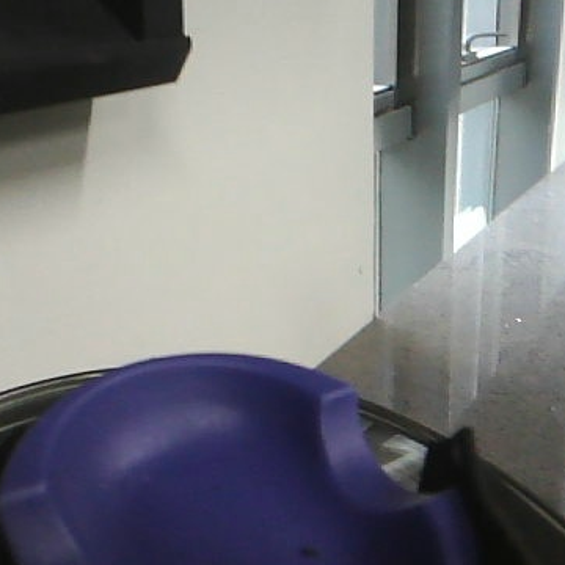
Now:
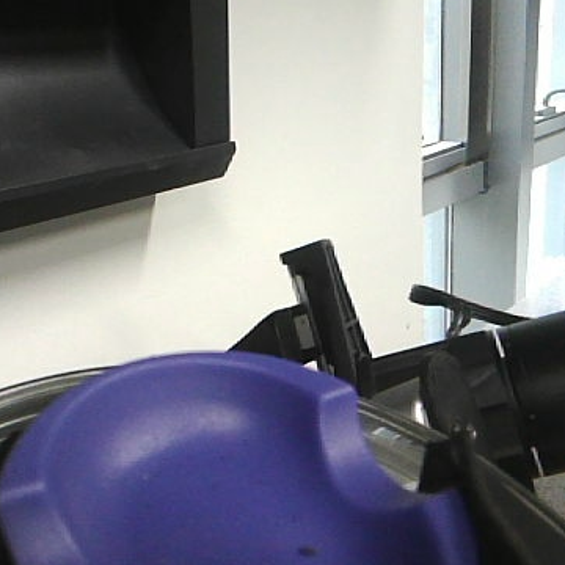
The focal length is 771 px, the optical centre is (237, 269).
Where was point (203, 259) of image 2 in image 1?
[149, 188]
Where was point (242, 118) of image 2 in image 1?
[190, 20]
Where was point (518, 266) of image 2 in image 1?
[446, 213]
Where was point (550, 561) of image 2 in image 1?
on the gripper
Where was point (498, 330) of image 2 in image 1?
moved
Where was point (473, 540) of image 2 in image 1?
on the gripper
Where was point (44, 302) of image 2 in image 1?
out of view
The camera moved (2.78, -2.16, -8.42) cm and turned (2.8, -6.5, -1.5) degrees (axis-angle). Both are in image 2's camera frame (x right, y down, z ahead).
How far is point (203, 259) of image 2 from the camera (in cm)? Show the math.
Same point in image 1: (149, 188)
Lens distortion: small
Without the rotation = (149, 188) rotated by (-2.8, 6.5, 1.5) degrees = (239, 225)
Shift in x = 239 - 203 = 36 px
Pixels from centre = 239 - 237 = 2 px
Depth = (focal length * move right - pixels from centre * move ahead) / shift = (771 * 2.78 - 2 * (-8.42)) / 36 = (2143.38 - (-16.84)) / 36 = 2160.22 / 36 = 60.0 cm
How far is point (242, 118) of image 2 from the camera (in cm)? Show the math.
Same point in image 1: (190, 20)
Lens distortion: small
Without the rotation = (190, 20) rotated by (-2.8, 6.5, 1.5) degrees = (284, 61)
Shift in y = 61 - 118 = -57 px
Pixels from centre = 61 - 269 = -208 px
Depth = (focal length * move down - pixels from centre * move ahead) / shift = (771 * (-2.16) - (-208) * (-8.42)) / (-57) = (-1665.36 - 1751.36) / (-57) = -3416.72 / (-57) = 59.9 cm
